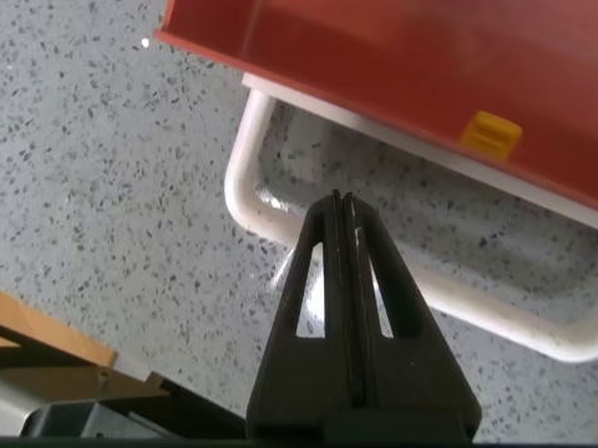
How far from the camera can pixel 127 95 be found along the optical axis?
0.594 feet

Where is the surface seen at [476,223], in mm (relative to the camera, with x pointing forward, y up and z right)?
(171, 0, 76)

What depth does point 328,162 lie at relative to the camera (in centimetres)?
17.5

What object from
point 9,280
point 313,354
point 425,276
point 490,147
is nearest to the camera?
point 313,354

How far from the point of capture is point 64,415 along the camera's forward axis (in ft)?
0.904

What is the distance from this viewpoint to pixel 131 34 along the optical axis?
17.4 cm

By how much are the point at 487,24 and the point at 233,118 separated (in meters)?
0.106

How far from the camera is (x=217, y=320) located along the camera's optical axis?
0.664ft

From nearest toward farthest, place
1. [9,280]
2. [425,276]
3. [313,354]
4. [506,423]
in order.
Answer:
[313,354] < [425,276] < [506,423] < [9,280]

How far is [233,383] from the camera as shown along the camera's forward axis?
0.210 meters

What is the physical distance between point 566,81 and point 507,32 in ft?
0.093

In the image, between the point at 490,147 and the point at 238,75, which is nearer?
the point at 490,147

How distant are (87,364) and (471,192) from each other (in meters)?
0.298

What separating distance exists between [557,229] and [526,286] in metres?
0.028

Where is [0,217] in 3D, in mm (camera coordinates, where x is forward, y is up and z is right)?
(206, 3, -151)

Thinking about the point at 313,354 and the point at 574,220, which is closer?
the point at 313,354

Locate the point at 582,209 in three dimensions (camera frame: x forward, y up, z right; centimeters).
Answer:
(15.0, 0.5, 10.8)

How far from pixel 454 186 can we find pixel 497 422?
0.393 ft

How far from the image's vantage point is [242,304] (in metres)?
0.198

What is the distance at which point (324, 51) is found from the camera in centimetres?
15.7

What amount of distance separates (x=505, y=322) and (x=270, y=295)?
10.5 cm

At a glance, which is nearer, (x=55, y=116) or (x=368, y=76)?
(x=368, y=76)

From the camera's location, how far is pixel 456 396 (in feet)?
0.222
